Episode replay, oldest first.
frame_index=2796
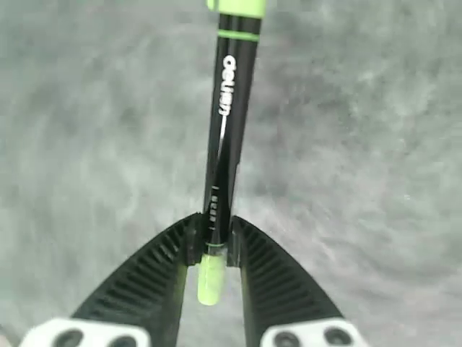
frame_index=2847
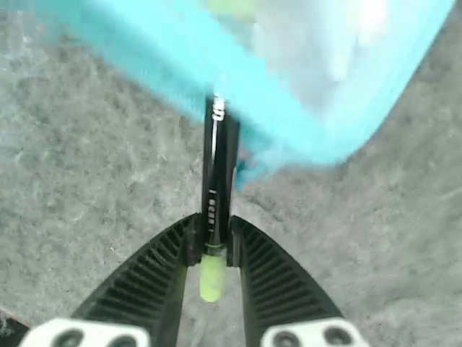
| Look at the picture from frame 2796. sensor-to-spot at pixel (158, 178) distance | 6 inches |
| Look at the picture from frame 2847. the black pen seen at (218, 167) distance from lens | 5 inches |
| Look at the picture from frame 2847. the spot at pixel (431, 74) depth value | 7 inches |
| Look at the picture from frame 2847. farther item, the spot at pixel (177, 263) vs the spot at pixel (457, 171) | the spot at pixel (457, 171) |
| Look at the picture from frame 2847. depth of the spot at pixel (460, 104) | 7 inches |
